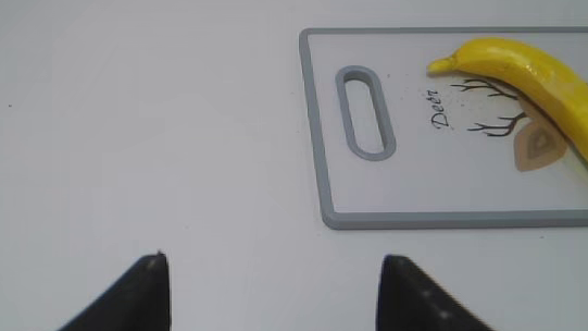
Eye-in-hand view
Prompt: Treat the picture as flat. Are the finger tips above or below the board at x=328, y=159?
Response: Below.

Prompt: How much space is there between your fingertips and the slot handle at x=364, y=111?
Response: 36.6 cm.

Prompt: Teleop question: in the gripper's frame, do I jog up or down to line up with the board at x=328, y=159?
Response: Down.

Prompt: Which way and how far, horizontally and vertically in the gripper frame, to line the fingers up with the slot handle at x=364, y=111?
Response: Right by 8.4 cm / down by 5.6 cm.

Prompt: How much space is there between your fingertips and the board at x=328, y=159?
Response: 31.5 cm.

